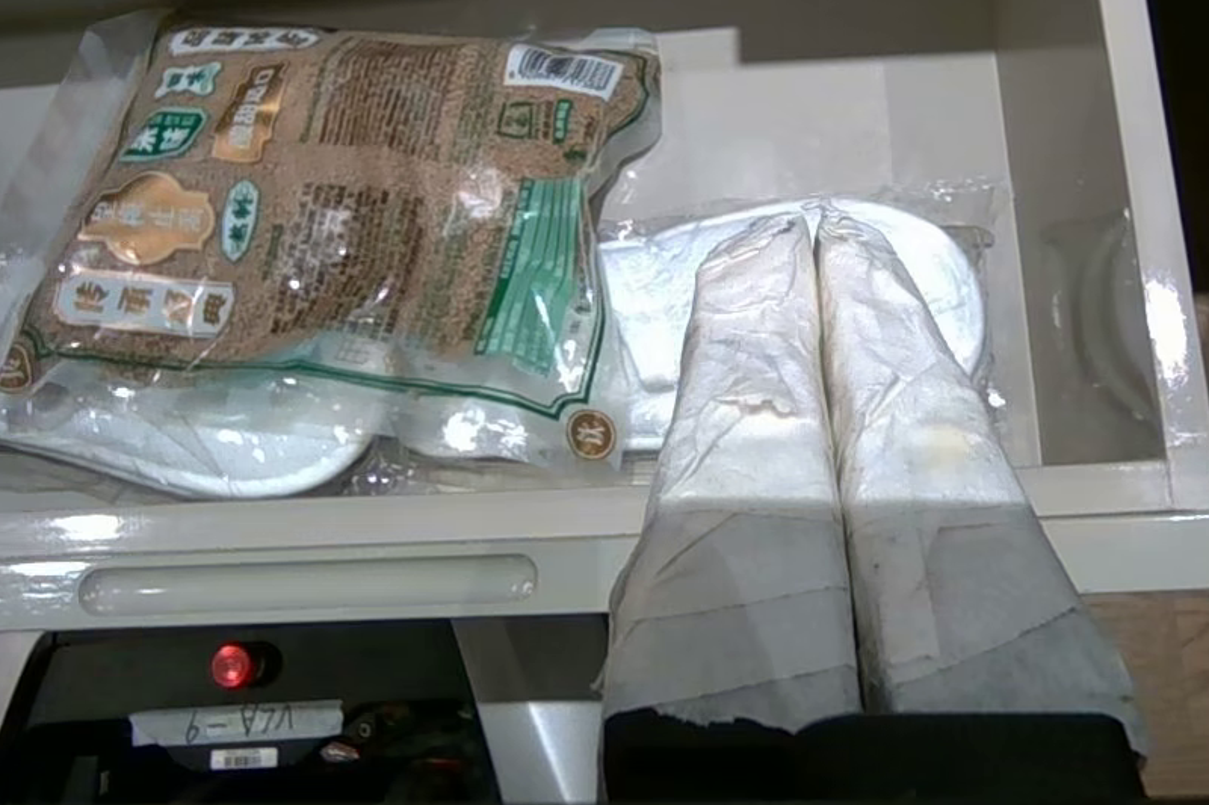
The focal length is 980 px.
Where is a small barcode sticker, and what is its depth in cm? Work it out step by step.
Position in the image: (537, 70)
Edge pixels: (506, 63), (616, 80)
Apparent span = sqrt((616 - 506)^2 + (80 - 63)^2) = 111 px
Physical span ≈ 5.4 cm
Distance = focal length * physical span / apparent span = 980 * 5.4 / 111 = 47.7 cm
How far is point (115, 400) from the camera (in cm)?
43.3
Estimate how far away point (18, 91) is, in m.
0.518
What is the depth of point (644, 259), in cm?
45.1
